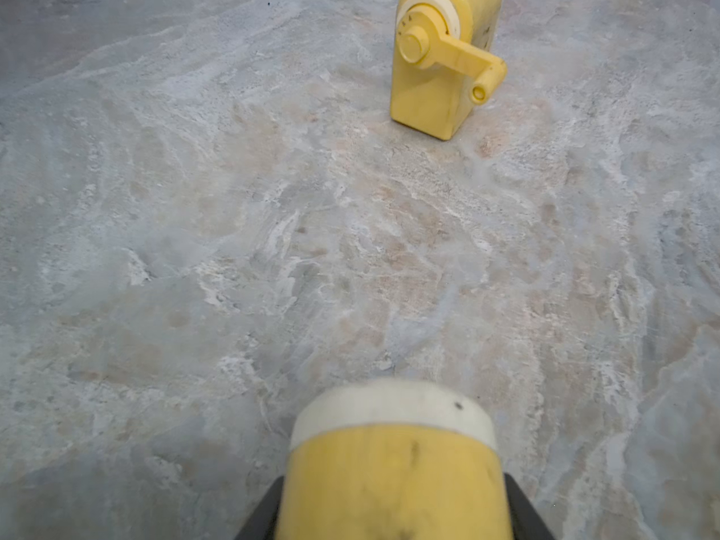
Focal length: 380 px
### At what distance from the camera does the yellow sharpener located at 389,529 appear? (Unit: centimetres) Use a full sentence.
In camera coordinates, the yellow sharpener located at 389,529 has a depth of 5.6 cm.

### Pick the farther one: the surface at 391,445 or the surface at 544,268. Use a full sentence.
Given the surface at 391,445 and the surface at 544,268, the farther one from the lens is the surface at 544,268.

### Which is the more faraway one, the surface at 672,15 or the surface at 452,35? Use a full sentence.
Between the surface at 672,15 and the surface at 452,35, the greater distance from the camera belongs to the surface at 672,15.

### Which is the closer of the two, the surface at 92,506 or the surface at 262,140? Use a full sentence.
Of the surface at 92,506 and the surface at 262,140, the one in front from the camera's view is the surface at 92,506.

